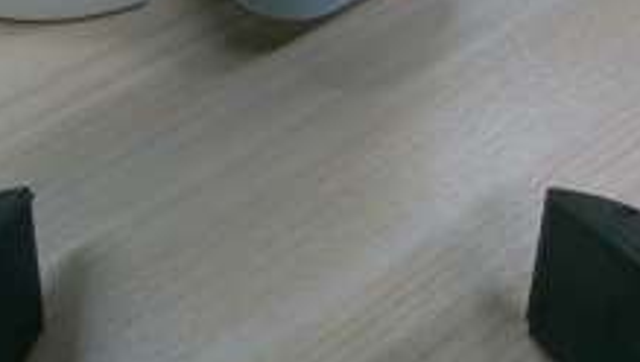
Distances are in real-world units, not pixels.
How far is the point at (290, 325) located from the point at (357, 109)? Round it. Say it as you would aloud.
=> two inches
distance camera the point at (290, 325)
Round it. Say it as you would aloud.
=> four inches
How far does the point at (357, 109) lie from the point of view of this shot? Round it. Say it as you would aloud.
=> five inches
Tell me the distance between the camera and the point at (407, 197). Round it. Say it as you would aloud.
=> five inches
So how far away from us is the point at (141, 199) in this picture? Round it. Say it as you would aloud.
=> five inches
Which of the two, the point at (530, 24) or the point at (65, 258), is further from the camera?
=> the point at (530, 24)
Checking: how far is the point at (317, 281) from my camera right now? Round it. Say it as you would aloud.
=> five inches
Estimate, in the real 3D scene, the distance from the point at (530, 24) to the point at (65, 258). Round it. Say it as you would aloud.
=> five inches
